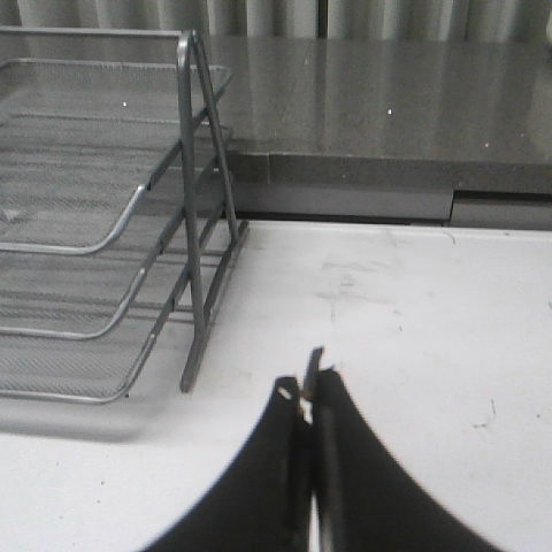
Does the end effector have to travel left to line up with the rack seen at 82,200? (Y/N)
Y

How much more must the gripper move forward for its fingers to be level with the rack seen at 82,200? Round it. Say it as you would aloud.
Thirty-three centimetres

